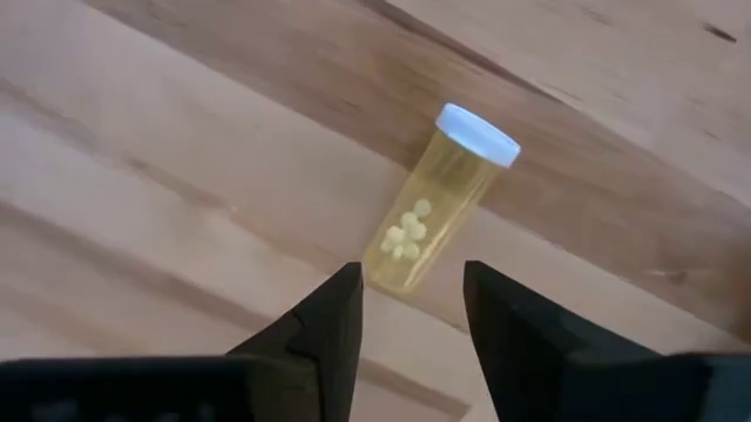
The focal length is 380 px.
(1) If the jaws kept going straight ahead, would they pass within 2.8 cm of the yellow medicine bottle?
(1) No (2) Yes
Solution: 2
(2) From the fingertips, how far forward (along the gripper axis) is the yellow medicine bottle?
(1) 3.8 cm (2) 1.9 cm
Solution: 1
